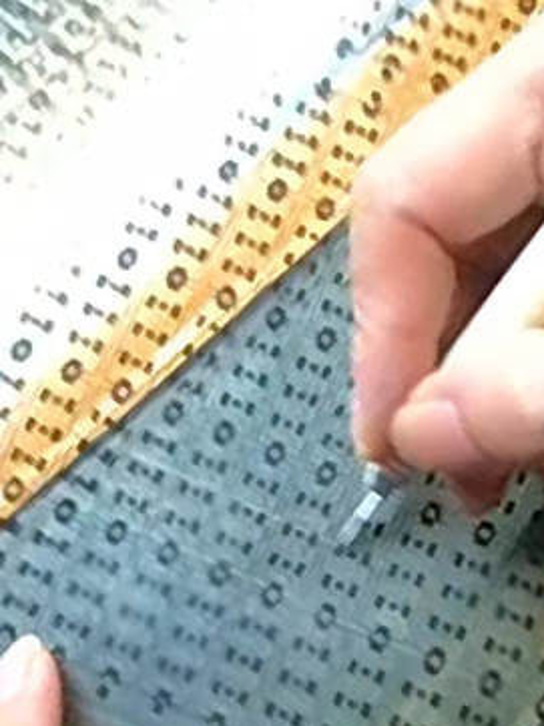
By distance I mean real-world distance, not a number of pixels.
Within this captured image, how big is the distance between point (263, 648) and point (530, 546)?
0.163 feet

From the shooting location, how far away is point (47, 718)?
7.56 inches

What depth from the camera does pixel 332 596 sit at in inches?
8.04

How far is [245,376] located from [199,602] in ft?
0.139

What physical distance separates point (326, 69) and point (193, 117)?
0.093 ft

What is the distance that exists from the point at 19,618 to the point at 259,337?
2.60 inches

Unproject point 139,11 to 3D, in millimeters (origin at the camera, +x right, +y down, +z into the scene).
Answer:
(-26, -72, 244)

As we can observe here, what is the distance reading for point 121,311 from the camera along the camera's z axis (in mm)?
224

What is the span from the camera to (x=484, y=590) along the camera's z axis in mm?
200

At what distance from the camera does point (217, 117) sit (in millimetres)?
234

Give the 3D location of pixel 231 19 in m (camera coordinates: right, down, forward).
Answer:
(-0.008, -0.070, 0.241)

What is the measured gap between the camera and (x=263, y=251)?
0.742ft

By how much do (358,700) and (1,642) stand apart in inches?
2.49

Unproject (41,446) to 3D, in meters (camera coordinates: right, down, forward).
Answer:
(-0.042, 0.015, 0.218)

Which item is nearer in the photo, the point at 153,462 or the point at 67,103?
the point at 153,462

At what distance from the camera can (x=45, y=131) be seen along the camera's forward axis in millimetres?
237

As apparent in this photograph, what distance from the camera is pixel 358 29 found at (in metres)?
0.238

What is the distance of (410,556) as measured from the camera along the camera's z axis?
205 millimetres

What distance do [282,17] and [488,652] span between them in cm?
13.2
